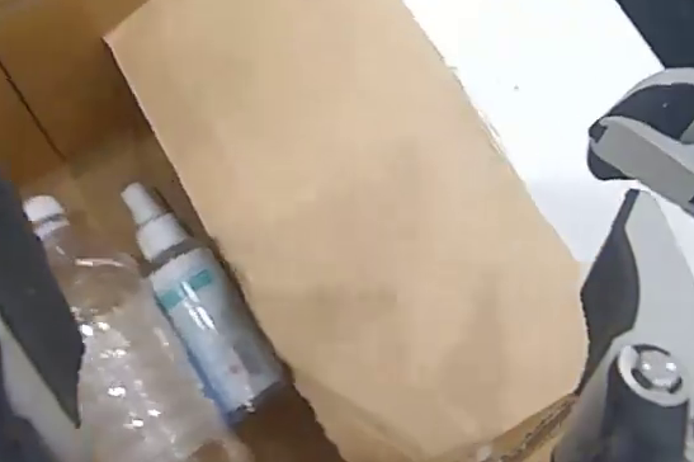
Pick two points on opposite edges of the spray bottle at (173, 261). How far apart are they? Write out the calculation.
Actual span ~ 13.7 cm
Edge pixels: (128, 185), (259, 404)
Span in the image = sqrt((259 - 128)**2 + (404 - 185)**2) = 255 px
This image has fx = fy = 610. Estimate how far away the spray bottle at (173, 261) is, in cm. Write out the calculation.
Depth = focal length * actual span / span in the image = 610 * 13.7 / 255 = 32.8 cm
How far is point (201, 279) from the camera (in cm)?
32.1
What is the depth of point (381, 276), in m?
0.24
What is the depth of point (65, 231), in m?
0.34
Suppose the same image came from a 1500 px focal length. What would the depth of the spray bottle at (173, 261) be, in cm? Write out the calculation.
Depth = focal length * actual span / span in the image = 1500 * 13.7 / 255 = 80.6 cm
